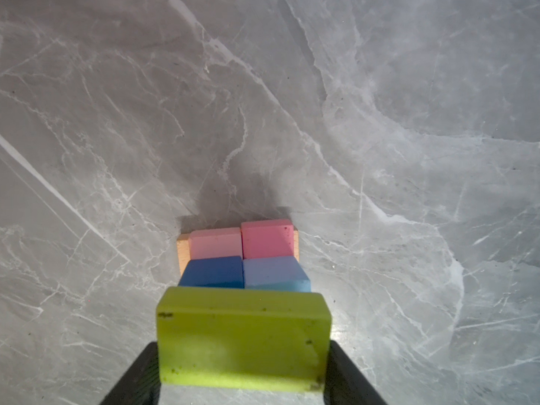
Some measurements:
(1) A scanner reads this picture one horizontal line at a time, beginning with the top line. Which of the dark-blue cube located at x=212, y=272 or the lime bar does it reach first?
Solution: the dark-blue cube
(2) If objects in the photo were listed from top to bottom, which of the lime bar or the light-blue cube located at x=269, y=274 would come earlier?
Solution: the light-blue cube
